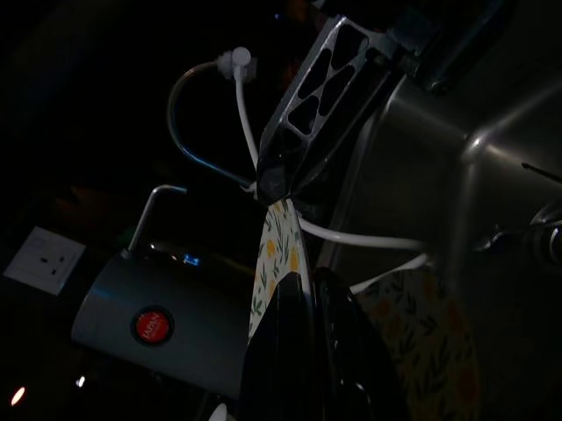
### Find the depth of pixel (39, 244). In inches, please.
Around 20.6 inches.

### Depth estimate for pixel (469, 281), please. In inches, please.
Around 18.6 inches.

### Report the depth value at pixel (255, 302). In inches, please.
Around 8.2 inches.

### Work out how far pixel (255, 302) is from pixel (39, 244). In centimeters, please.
Around 47.0 centimeters.

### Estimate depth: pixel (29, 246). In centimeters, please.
Around 51.8 centimeters.

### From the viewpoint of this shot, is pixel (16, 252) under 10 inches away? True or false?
False.

